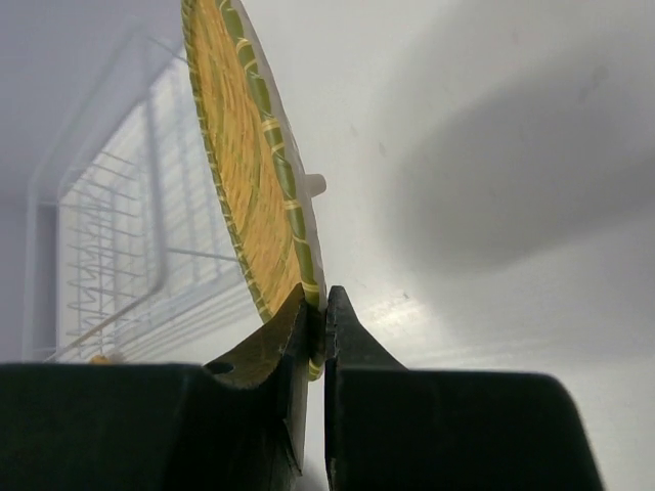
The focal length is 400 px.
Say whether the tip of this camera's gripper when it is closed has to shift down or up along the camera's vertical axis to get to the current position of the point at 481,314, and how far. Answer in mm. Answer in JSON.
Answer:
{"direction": "down", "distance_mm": 30}

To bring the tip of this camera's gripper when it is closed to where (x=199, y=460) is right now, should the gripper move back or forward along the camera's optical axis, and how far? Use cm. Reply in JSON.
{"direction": "back", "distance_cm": 11.1}

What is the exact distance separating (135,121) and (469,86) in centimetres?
59.8

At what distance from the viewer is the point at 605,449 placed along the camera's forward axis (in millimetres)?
219

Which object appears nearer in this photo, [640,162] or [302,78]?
[640,162]

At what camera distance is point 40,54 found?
0.57 meters

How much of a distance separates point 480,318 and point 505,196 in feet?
0.28

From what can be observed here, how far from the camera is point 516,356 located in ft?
0.83

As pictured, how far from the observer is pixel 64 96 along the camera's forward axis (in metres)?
0.65

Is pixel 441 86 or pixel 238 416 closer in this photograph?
pixel 238 416

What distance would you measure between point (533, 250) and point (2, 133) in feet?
2.81

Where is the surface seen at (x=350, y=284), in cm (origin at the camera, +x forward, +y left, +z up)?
(34.7, -1.3, -3.6)

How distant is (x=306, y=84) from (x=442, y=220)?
0.22 meters

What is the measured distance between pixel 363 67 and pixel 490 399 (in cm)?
38.0

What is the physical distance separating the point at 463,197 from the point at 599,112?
9.6 centimetres

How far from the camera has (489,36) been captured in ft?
0.96

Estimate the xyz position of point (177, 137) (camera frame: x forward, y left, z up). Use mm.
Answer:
(584, 231, 155)

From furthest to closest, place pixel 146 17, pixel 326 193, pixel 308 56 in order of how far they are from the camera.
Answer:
1. pixel 146 17
2. pixel 308 56
3. pixel 326 193

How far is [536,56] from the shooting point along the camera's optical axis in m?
0.27

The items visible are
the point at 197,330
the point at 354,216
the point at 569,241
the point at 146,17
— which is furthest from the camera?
the point at 146,17

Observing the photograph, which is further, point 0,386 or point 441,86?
point 441,86

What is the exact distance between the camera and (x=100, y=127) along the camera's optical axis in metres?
0.72

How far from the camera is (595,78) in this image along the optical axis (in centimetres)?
24.6

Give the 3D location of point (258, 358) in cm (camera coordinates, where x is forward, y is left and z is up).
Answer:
(8.0, 1.5, -2.3)

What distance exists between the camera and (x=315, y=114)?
1.319 feet

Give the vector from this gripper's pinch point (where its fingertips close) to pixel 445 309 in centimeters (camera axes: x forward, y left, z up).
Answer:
(14.0, -8.4, -2.9)

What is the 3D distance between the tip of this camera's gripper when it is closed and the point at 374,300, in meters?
0.19
